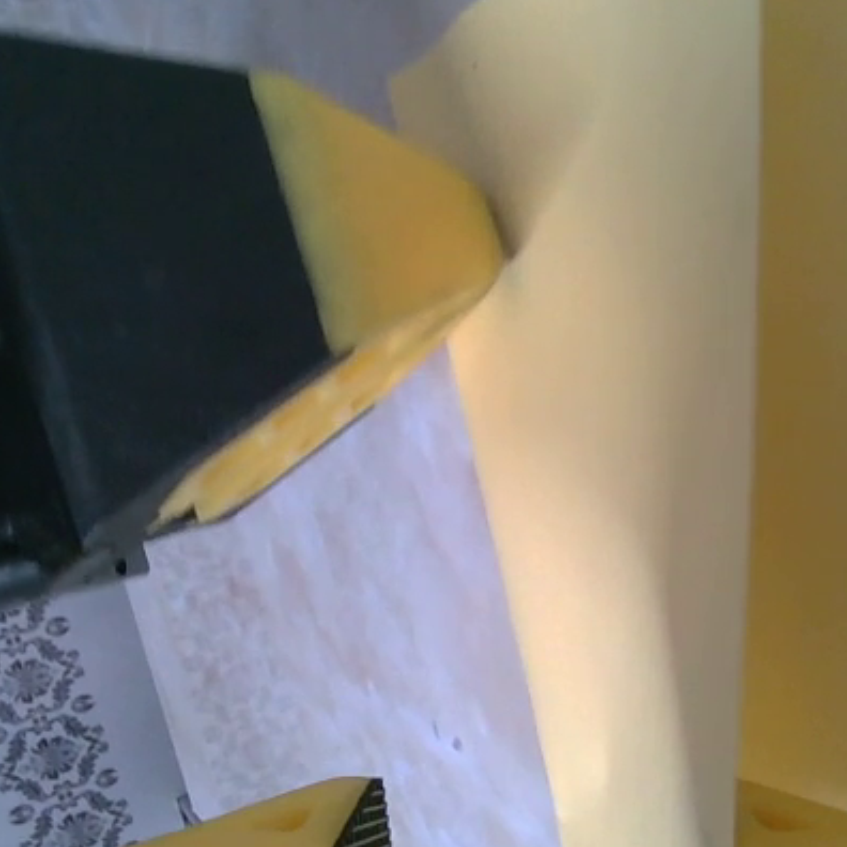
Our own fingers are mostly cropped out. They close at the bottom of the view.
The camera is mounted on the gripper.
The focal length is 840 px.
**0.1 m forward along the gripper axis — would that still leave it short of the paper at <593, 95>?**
no

